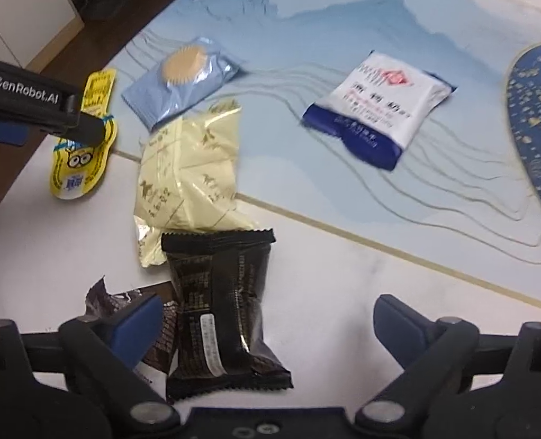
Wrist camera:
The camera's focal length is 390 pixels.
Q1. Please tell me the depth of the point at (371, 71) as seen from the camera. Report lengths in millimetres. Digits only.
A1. 232

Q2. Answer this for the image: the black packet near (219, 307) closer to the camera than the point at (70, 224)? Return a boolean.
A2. True

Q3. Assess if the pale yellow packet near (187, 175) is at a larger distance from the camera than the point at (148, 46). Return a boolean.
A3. False

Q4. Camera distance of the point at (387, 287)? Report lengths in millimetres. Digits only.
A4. 186

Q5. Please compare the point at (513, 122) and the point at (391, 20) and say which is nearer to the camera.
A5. point at (513, 122)

